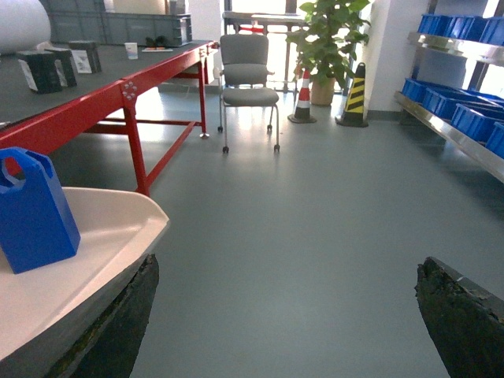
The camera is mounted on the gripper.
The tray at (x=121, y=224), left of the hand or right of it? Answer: left
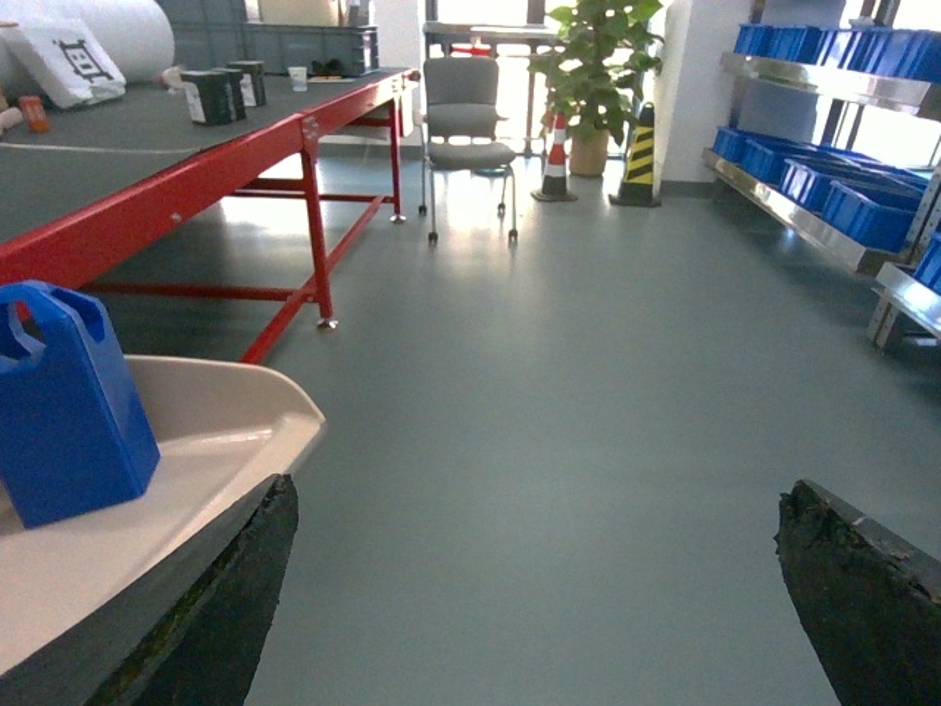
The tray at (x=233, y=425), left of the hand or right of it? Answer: left
